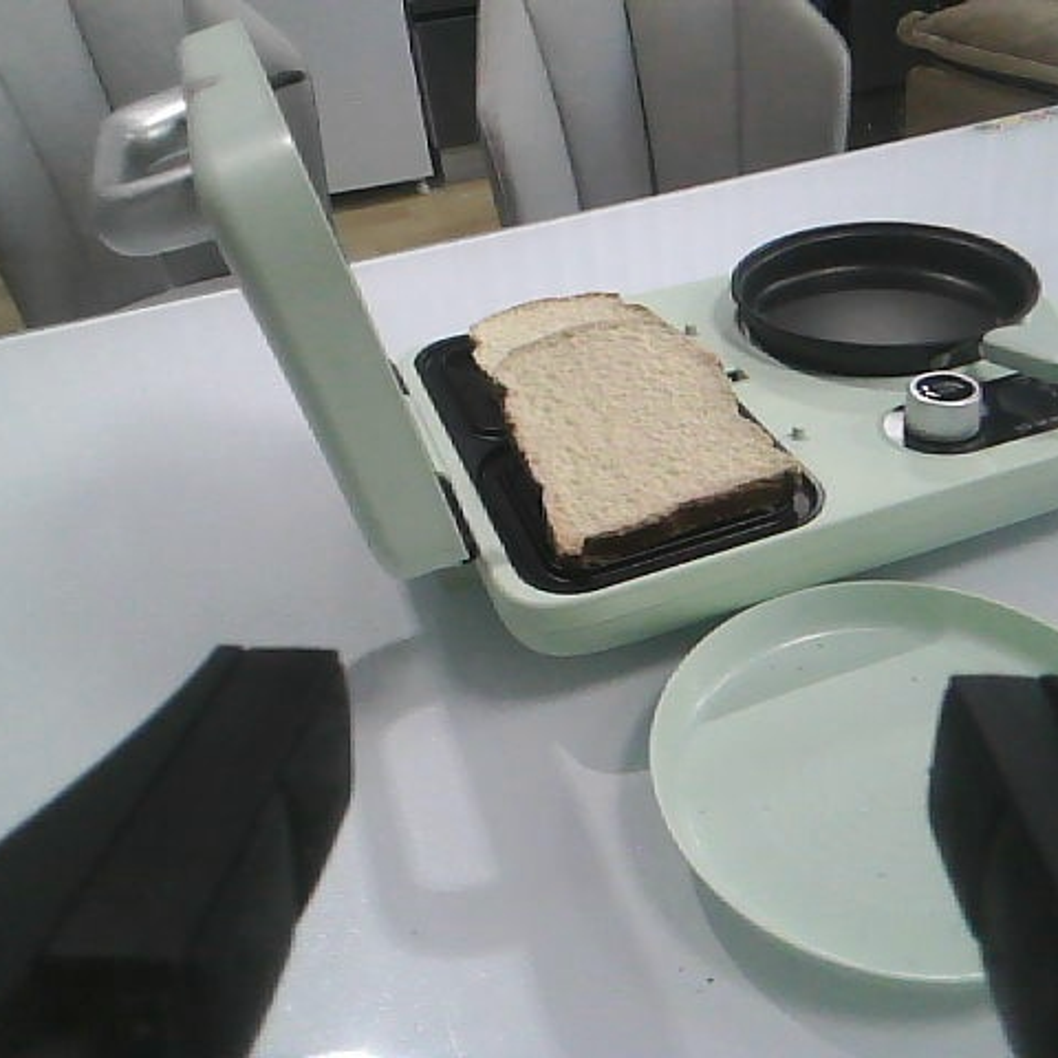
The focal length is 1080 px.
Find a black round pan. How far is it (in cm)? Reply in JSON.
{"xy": [847, 298], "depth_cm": 63.3}
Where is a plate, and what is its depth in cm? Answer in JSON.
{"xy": [792, 732], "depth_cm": 42.2}
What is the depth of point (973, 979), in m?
0.327
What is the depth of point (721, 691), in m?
0.438
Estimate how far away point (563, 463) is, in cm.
46.1
